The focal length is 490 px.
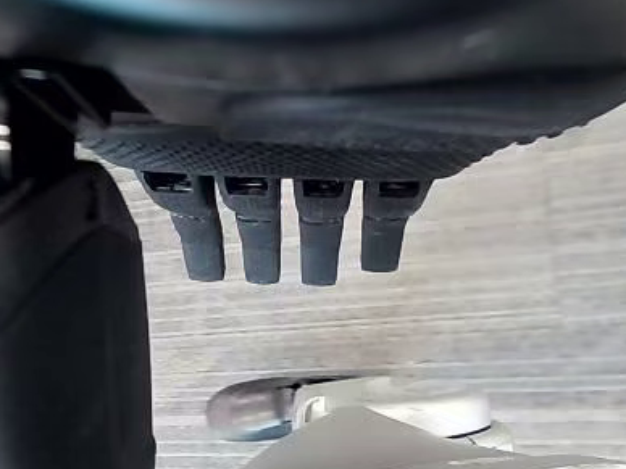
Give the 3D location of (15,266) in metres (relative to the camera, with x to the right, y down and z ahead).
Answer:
(-0.031, 0.003, 0.050)

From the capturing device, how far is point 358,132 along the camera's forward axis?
6.5 cm

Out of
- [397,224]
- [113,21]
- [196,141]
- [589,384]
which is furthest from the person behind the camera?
[589,384]

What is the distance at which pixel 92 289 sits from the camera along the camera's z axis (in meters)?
0.061

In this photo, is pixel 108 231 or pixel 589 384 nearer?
pixel 108 231

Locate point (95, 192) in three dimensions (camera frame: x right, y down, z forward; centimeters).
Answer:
(-2.8, -0.5, 6.3)

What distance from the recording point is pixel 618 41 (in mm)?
55

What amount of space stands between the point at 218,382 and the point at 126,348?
65.0cm

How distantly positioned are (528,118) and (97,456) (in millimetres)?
71

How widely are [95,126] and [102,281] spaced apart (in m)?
0.020

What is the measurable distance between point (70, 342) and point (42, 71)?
31mm

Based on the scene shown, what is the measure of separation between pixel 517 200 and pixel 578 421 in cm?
26.9

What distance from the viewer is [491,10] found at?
0.054m

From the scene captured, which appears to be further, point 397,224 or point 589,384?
point 589,384

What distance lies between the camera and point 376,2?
0.167 ft

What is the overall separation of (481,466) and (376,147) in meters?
0.096

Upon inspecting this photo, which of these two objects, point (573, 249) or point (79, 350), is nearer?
point (79, 350)

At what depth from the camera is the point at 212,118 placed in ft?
0.209

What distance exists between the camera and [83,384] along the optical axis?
2.32 inches

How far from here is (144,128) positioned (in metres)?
0.067

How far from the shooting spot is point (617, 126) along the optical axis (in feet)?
1.962

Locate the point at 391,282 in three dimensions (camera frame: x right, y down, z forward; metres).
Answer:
(0.101, 0.065, 0.631)

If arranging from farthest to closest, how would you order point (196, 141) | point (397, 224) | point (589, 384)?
point (589, 384) → point (397, 224) → point (196, 141)
